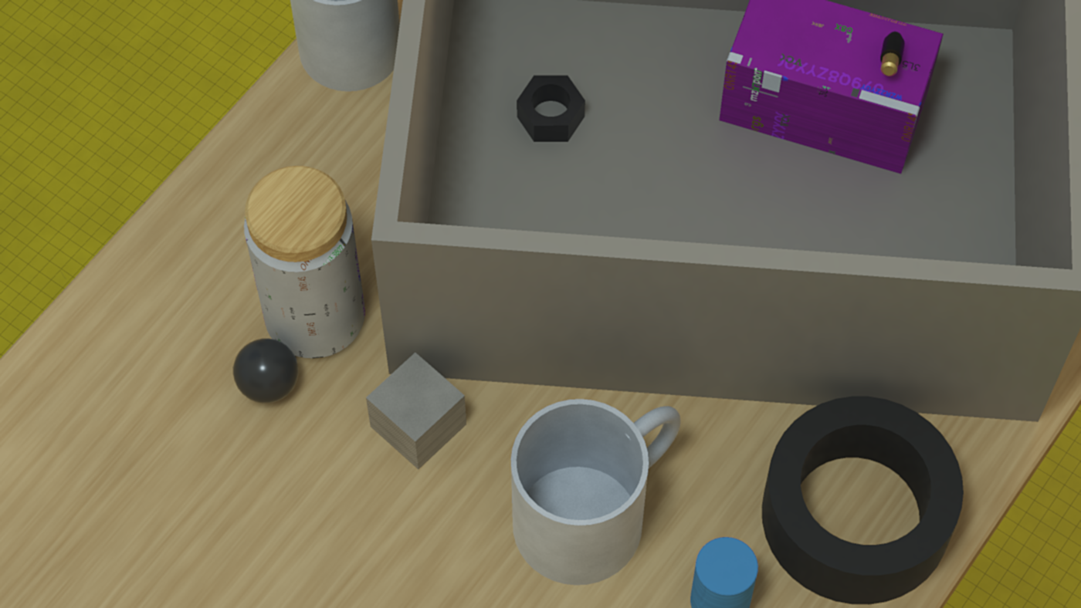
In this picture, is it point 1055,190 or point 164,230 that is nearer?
point 1055,190

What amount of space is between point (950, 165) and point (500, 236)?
0.363 metres

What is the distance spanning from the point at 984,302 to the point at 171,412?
49.6cm

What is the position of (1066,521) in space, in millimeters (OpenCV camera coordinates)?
(540, 223, 2407)

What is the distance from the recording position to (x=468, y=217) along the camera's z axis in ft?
4.916

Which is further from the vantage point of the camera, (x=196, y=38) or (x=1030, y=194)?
(x=196, y=38)

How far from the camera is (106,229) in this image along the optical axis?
2.566 meters

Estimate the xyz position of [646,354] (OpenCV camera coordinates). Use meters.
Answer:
(0.063, 0.030, 1.397)

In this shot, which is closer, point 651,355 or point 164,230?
point 651,355

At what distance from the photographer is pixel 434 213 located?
1500 mm

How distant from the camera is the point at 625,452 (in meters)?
1.366

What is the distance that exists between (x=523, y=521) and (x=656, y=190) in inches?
10.68

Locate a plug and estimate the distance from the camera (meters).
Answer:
(892, 53), 1.448 meters

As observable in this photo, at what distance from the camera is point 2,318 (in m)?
2.515

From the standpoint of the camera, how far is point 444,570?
4.560ft

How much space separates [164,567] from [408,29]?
35.0cm

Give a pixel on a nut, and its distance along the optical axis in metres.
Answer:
[550,92], 1.531 metres

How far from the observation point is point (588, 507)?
4.608 ft

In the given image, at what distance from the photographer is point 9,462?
4.666ft
